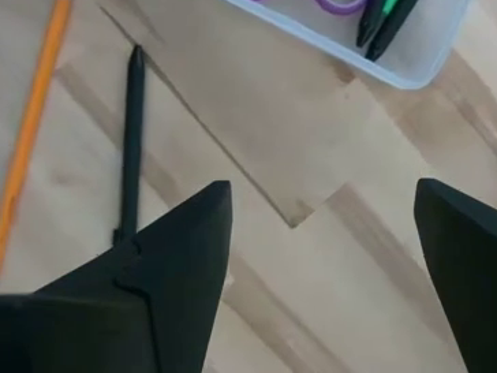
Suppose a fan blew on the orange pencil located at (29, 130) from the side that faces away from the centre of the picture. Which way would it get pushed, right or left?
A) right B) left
A
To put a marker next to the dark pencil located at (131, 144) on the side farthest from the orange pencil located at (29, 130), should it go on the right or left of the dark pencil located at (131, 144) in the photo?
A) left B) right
B
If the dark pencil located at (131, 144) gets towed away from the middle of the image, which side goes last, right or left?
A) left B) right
B
